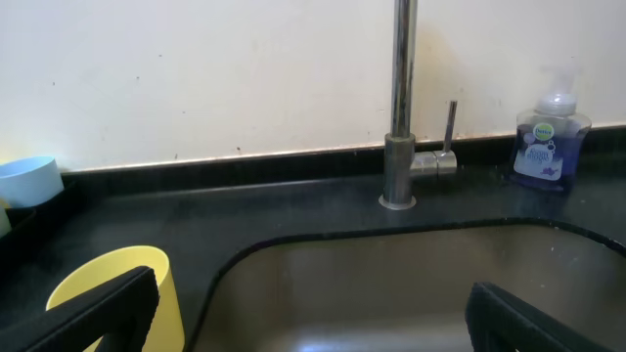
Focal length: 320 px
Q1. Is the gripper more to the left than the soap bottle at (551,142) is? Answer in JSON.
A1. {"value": true}

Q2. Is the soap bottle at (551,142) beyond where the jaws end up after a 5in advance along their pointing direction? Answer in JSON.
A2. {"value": true}

